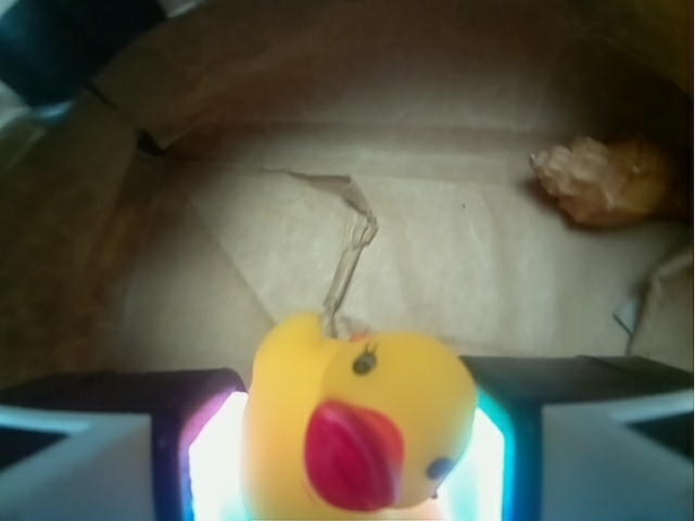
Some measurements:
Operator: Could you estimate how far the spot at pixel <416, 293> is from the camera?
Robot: I'd estimate 0.130 meters.
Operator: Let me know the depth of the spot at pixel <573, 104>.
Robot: Approximately 0.115 meters.
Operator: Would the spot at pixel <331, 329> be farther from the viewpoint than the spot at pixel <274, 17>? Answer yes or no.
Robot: Yes
